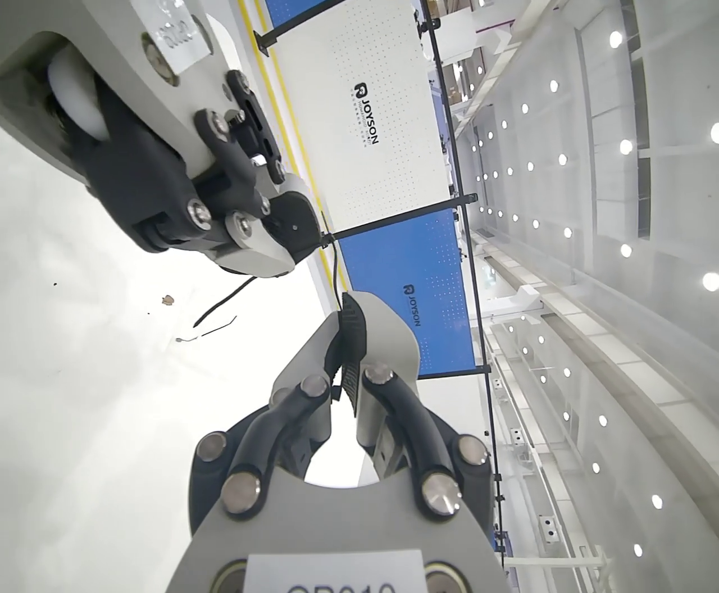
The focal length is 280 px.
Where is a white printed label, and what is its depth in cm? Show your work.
Location: (368, 571)
Edge pixels: (246, 571), (424, 571)
Size in the image = 424 - 246 = 178 px
Actual size ≈ 3.1 cm
Distance = focal length * actual size / size in the image = 280 * 3.1 / 178 = 4.9 cm
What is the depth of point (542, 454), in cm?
472.7
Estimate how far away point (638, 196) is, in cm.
324.8
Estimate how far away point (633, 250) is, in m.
3.415
